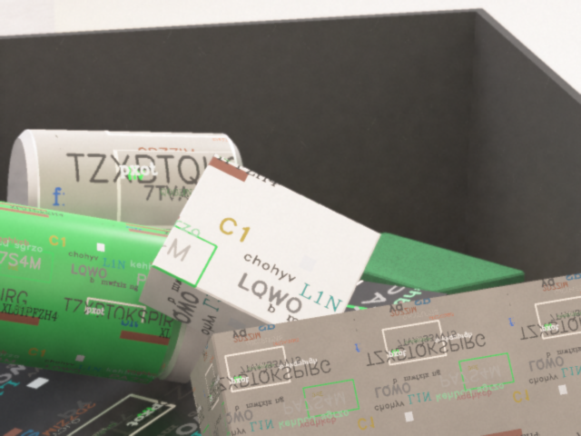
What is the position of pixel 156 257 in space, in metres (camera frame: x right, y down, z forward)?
(-0.058, 0.017, 0.933)

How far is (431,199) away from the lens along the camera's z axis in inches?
51.22

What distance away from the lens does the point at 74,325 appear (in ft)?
3.125

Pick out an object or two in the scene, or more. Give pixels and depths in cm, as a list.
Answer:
- box [254,255]: 94.6 cm

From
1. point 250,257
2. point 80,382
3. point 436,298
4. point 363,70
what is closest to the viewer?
point 436,298

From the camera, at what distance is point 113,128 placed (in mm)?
1234

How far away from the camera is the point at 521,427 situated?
2.632 ft

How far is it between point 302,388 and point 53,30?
2.106m

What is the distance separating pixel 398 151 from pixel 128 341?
0.363 meters

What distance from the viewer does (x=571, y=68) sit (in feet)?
12.019

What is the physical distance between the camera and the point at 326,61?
125.1 cm

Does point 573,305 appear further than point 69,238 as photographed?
No

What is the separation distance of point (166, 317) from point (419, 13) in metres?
0.361

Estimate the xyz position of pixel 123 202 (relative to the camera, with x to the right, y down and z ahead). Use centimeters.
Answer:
(-8.3, -0.8, 106.0)

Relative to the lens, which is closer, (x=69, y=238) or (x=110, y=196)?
(x=69, y=238)

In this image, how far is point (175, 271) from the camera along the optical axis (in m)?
0.931

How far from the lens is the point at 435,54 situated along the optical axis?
1.266 m

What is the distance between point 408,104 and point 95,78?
0.189 meters
